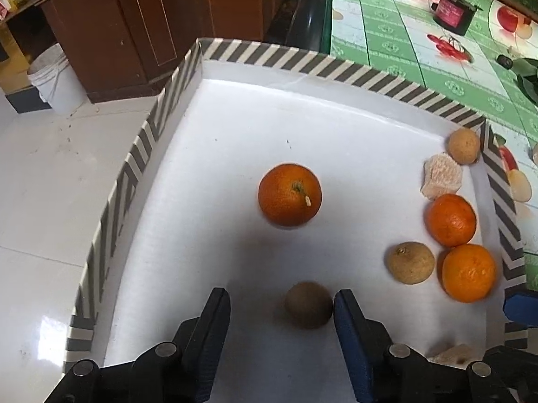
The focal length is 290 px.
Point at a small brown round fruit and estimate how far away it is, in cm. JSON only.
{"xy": [308, 304], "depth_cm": 13.0}
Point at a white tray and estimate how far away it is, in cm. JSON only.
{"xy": [330, 140], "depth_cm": 17.8}
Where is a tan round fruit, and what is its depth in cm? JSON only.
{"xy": [411, 256], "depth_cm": 13.6}
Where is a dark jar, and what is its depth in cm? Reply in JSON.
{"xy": [451, 12], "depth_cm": 26.7}
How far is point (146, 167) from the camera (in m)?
0.137
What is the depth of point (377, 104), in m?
0.185
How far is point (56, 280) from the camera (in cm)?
86.3
